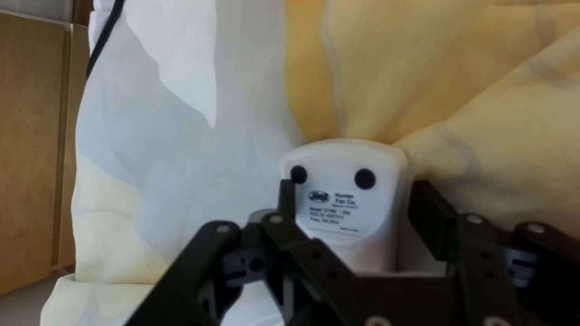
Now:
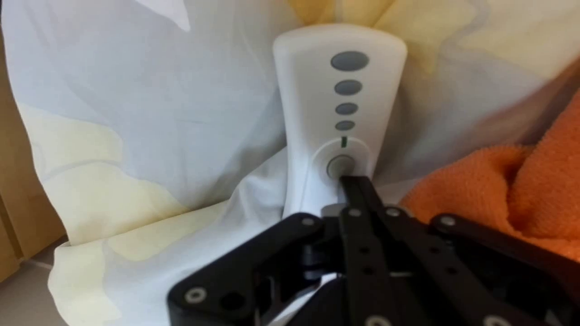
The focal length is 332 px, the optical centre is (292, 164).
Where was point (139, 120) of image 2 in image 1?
[157, 187]
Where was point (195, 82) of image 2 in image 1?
[208, 169]
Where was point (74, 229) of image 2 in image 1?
[81, 265]
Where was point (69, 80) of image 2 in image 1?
[115, 141]
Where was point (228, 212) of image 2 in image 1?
hidden
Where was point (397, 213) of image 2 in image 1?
on the gripper
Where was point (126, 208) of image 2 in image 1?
[125, 261]
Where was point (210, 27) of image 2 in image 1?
[230, 129]
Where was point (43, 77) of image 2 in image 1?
[98, 134]
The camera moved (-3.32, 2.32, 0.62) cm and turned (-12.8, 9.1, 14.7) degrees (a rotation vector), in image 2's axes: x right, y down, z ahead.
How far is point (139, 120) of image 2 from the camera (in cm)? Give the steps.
Match in image 1: (157, 187)
Lens distortion: small
Without the rotation = (157, 187) rotated by (12.8, -9.1, -14.7) degrees = (93, 156)
Parallax in x = 93 - 139 = -46 px
Pixels from centre = 93 - 292 = -199 px
Depth = (focal length · move right - pixels from centre · move ahead) / parallax = (332 · (-3.32) - (-199) · 0.62) / (-46) = (-1102.24 - (-123.38)) / (-46) = -978.86 / (-46) = 21.3 cm
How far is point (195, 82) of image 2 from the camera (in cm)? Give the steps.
Match in image 1: (208, 169)
Lens distortion: small
Without the rotation = (208, 169) rotated by (12.8, -9.1, -14.7) degrees = (142, 123)
Parallax in x = 142 - 195 = -53 px
Pixels from centre = 142 - 292 = -150 px
Depth = (focal length · move right - pixels from centre · move ahead) / parallax = (332 · (-3.32) - (-150) · 0.62) / (-53) = (-1102.24 - (-93)) / (-53) = -1009.24 / (-53) = 19.0 cm
